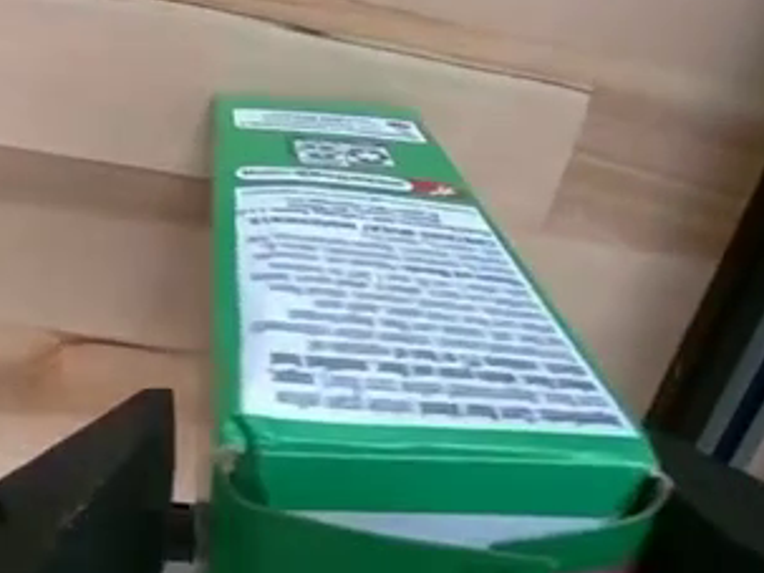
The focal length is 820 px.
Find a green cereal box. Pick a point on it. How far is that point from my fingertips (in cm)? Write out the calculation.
Where the fingertips would meet: pixel (364, 418), depth ≈ 10.9 cm
Green cereal box: pixel (409, 329), depth ≈ 8.7 cm
Forward = object depth - fingertip depth = 8.7 - 10.9 = -2.2 cm
Right of the fingertips ≈ 0.3 cm
Down from the fingertips ≈ -1.3 cm
Straight-line distance = sqrt(forward^2 + right^2 + down^2) = sqrt((-2.2)^2 + 0.3^2 + (-1.3)^2) = 2.6 cm
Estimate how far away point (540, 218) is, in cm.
19.7
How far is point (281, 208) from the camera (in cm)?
11.5
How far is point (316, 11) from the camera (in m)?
0.17
